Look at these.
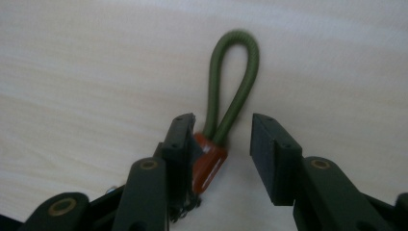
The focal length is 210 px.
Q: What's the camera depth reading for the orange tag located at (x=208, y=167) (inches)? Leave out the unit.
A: 5.8
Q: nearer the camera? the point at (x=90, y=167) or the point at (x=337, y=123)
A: point at (x=337, y=123)
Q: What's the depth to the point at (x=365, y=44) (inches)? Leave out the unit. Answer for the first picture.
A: 5.1
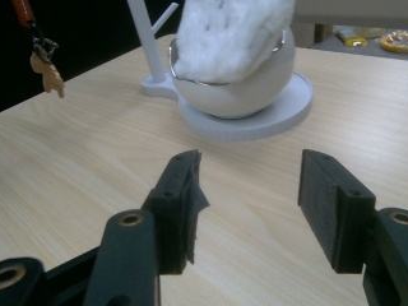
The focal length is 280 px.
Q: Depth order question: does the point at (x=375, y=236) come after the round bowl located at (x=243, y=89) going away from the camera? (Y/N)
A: N
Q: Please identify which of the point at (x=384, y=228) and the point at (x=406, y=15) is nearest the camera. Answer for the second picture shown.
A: point at (x=384, y=228)
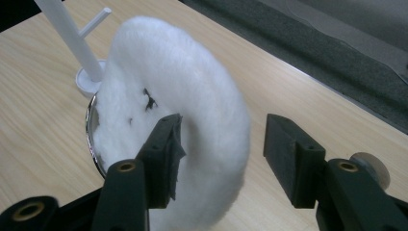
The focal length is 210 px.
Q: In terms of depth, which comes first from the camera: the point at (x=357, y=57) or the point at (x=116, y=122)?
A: point at (x=116, y=122)
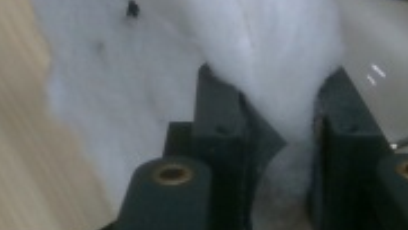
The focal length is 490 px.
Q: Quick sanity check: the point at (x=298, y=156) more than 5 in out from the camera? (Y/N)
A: N
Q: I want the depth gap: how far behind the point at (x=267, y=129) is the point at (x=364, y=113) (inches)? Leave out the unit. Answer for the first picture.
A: 2.0
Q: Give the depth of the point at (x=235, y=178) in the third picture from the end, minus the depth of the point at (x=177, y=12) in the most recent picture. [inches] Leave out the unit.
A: 6.5
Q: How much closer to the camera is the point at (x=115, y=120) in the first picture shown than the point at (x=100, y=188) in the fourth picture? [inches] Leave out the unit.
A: 6.0
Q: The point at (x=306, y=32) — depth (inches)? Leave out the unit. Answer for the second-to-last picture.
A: 51.9
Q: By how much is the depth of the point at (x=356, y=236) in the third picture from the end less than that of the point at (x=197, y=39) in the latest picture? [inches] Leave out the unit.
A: 0.9
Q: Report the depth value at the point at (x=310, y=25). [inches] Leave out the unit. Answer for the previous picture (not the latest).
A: 53.0
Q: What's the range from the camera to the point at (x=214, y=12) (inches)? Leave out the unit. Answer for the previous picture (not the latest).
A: 54.4
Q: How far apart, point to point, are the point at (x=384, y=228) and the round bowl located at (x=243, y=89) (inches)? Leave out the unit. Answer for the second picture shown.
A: 8.2
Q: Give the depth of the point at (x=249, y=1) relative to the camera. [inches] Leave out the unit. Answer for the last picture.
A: 3.4
